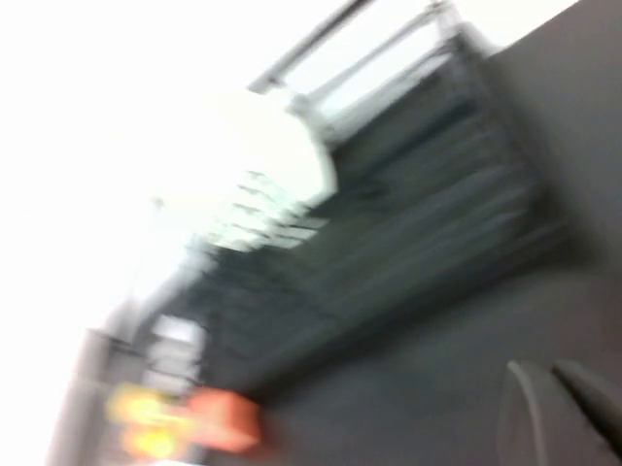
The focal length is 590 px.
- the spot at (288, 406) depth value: 509 mm.
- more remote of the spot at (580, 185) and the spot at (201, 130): The spot at (201, 130).
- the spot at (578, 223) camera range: 402 mm.
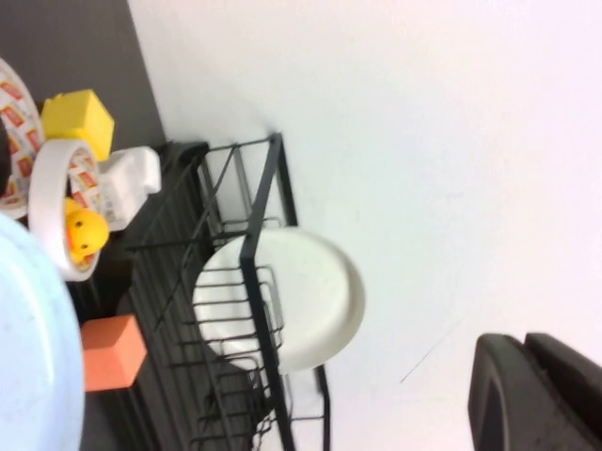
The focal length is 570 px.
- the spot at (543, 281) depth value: 737 mm.
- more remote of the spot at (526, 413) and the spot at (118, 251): The spot at (118, 251).
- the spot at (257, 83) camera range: 652 mm.
